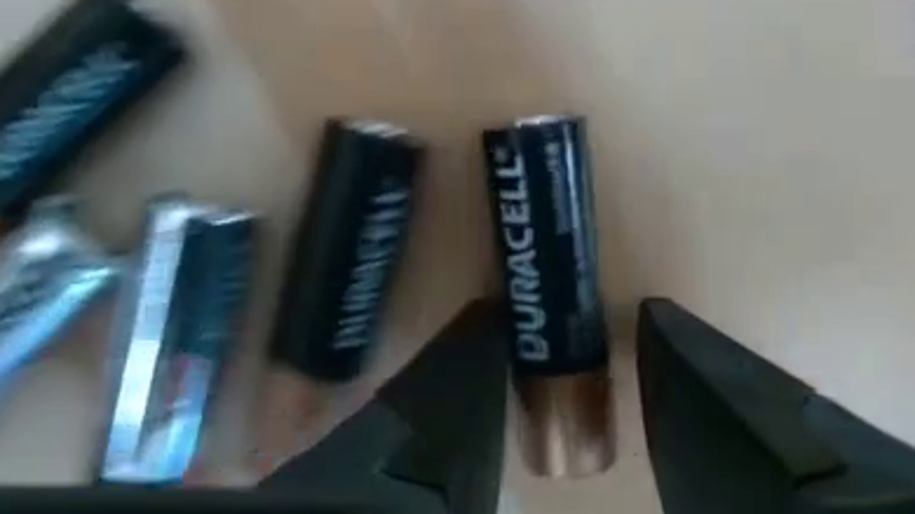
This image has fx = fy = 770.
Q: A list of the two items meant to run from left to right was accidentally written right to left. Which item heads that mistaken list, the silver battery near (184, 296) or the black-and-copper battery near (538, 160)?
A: the black-and-copper battery
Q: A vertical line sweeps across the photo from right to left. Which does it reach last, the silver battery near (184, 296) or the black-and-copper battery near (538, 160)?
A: the silver battery
